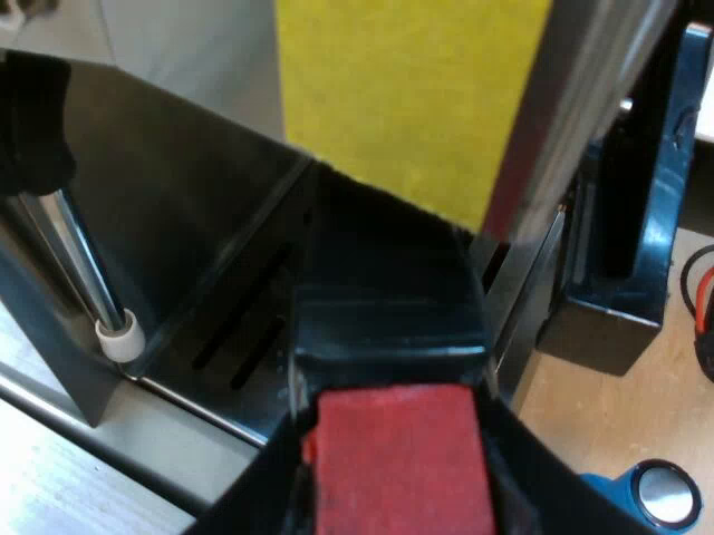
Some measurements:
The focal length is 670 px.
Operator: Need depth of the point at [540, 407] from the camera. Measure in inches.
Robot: I'd estimate 12.3in.
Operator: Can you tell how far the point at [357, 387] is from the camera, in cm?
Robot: Somewhere near 8.7cm.
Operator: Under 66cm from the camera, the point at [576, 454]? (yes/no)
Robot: yes
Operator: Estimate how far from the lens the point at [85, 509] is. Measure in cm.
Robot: 22.0cm.
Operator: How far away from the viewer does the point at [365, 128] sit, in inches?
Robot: The depth is 3.0in.
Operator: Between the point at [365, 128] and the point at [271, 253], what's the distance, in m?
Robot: I get 0.207m.
